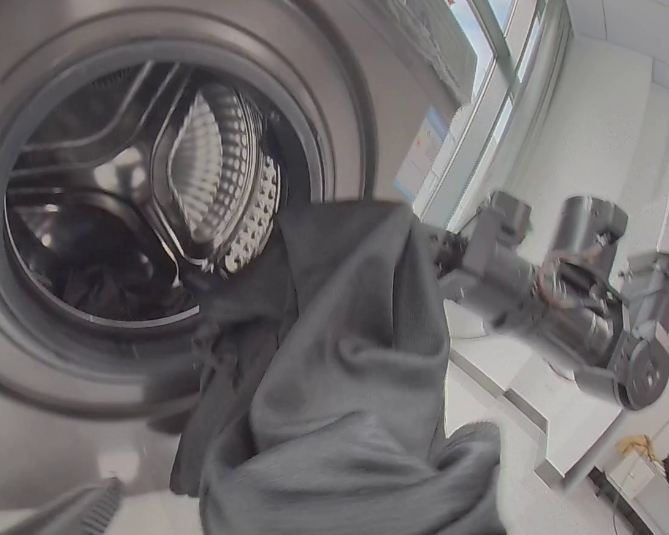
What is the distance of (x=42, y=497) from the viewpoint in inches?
9.00

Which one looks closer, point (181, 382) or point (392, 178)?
point (181, 382)

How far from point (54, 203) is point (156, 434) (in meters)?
0.382

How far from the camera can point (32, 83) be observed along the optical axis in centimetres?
12.6

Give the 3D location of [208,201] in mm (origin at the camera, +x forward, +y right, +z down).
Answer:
(566, -228, -129)

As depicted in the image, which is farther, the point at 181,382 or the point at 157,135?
the point at 157,135

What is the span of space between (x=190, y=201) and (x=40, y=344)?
389 mm

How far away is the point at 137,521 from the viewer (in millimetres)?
334

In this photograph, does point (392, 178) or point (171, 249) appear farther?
point (171, 249)

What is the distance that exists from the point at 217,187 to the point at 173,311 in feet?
0.944

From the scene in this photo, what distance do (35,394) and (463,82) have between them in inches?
23.99

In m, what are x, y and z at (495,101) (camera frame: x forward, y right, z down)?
(1.903, 1.044, -1.029)

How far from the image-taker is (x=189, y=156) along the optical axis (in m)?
0.496

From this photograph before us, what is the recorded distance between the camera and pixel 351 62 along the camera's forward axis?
28.4 cm

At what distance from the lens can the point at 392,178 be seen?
0.396 meters

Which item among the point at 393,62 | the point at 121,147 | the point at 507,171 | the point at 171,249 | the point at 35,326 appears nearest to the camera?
the point at 35,326

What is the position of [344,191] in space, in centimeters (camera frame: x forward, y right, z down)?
(36.3, 1.3, -8.4)

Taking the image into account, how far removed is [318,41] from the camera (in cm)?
25.6

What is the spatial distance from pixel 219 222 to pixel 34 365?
0.442 metres

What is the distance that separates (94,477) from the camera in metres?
0.279

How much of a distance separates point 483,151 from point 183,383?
2153 mm

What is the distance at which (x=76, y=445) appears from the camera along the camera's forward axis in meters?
0.242

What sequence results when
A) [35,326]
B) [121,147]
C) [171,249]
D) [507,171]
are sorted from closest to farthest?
[35,326], [121,147], [171,249], [507,171]
